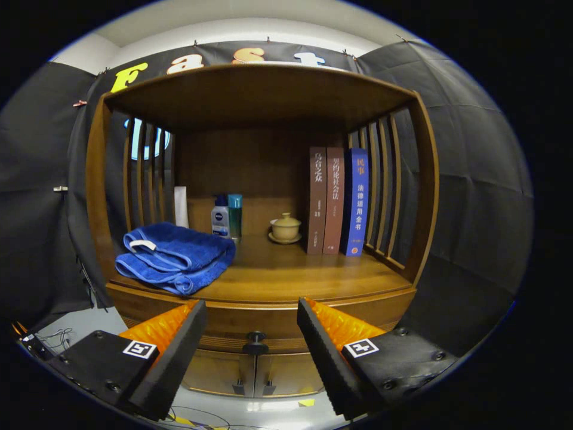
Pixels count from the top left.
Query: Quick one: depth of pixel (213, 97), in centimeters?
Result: 29.2 centimeters
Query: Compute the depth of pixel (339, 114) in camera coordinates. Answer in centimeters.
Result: 39.8 centimeters
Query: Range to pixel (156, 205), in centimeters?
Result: 42.4 centimeters
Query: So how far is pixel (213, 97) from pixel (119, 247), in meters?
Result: 1.121 meters
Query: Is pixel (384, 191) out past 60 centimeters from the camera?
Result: No
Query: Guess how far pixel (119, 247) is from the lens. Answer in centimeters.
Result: 83.5 centimeters
